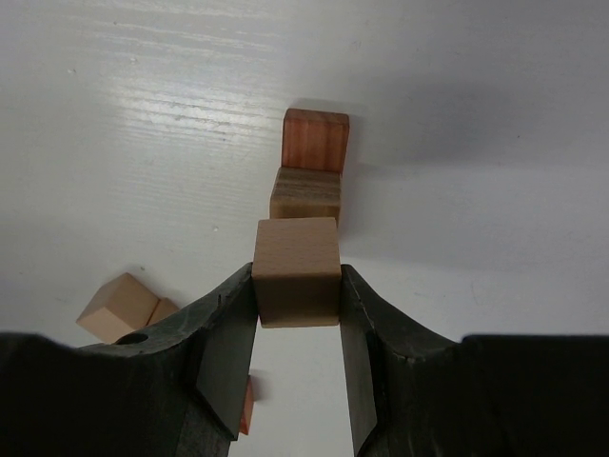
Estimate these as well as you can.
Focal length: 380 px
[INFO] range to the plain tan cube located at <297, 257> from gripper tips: 16 millimetres
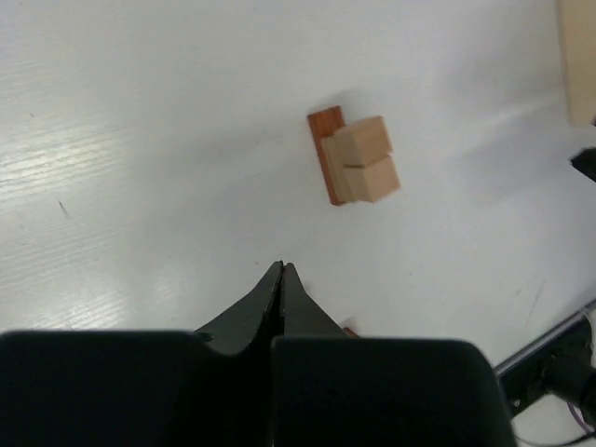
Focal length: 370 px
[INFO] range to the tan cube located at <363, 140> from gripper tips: 164 millimetres
